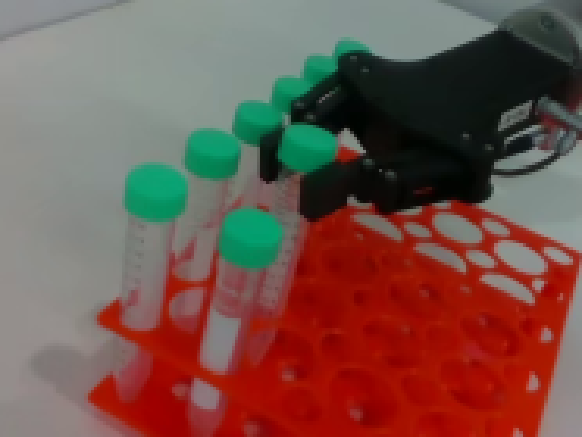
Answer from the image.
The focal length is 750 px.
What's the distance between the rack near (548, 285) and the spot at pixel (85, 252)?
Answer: 24.1 centimetres
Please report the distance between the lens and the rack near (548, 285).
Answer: 38.7 centimetres
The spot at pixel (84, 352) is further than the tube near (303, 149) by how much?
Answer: 6.6 centimetres
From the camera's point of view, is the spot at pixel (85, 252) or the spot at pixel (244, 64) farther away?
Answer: The spot at pixel (244, 64)
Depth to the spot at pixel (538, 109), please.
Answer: 32.3 centimetres
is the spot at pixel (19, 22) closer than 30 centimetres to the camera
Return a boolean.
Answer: False
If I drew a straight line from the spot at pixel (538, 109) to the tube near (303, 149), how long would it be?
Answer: 11.6 centimetres
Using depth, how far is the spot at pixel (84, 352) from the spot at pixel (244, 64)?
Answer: 34.8 centimetres
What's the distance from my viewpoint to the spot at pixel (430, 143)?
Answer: 28.6 centimetres
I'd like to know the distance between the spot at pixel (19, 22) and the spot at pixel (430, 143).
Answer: 39.4 centimetres
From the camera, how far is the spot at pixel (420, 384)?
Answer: 30.0 centimetres
